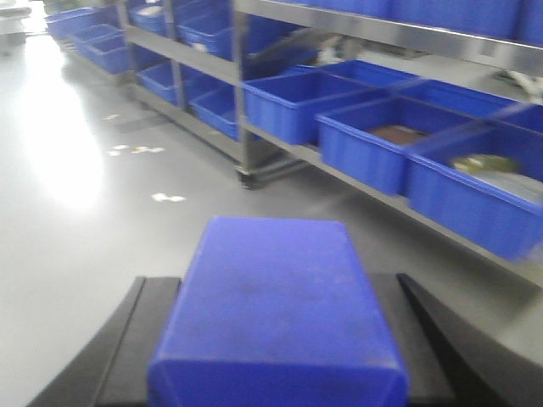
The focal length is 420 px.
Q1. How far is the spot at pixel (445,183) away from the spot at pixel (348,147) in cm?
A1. 34

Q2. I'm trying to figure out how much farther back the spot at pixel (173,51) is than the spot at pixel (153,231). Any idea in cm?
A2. 46

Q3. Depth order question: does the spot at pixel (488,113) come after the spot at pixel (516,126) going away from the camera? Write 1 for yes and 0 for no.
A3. 1

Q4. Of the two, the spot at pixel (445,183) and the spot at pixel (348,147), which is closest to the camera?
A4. spot at pixel (445,183)

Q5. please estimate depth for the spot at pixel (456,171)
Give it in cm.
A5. 107

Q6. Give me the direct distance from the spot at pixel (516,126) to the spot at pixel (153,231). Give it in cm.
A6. 140

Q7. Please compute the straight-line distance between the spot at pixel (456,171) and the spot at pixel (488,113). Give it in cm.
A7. 73

